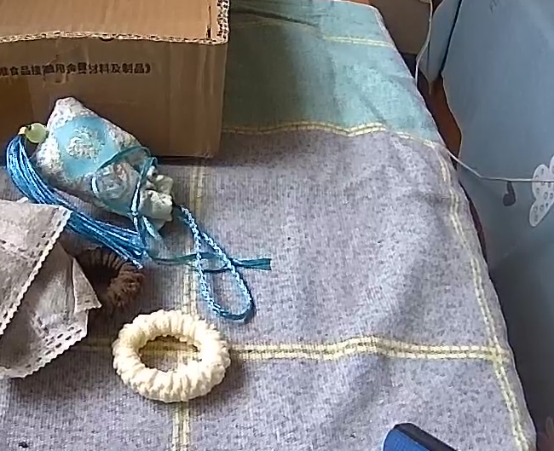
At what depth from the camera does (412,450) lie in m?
0.12

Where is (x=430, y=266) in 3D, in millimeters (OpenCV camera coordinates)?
(77, 19, 311)

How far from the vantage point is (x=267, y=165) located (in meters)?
0.35

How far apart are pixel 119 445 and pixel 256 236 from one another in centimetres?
12.8

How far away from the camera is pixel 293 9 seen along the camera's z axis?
19.44 inches

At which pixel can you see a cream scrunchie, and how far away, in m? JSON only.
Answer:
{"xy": [170, 356], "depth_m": 0.260}

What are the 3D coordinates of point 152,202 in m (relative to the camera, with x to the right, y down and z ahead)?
(-0.058, -0.011, 0.293)

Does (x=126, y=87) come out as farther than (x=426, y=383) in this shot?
Yes

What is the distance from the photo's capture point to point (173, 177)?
0.33m

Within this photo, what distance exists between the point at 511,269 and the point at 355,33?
0.51m

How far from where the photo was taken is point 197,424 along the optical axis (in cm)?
24.2

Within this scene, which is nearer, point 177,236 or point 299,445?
point 299,445

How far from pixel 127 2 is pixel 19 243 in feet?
0.88

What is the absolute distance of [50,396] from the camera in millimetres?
239

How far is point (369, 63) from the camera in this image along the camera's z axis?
45.1 cm

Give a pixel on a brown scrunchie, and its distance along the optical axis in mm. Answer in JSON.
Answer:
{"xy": [117, 278], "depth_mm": 265}

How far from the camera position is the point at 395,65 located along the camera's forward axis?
45.8 cm

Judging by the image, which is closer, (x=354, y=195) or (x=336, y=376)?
(x=336, y=376)

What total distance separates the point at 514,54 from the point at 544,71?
9.9cm
